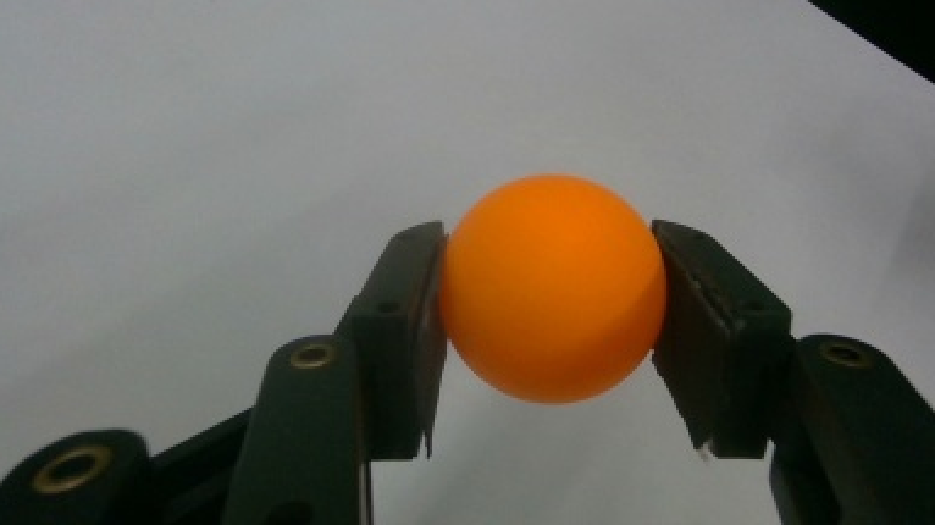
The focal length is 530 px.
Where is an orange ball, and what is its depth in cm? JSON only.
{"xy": [555, 279], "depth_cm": 6.8}
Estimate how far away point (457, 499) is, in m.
0.17
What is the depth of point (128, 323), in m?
0.17
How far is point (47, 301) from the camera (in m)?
0.17
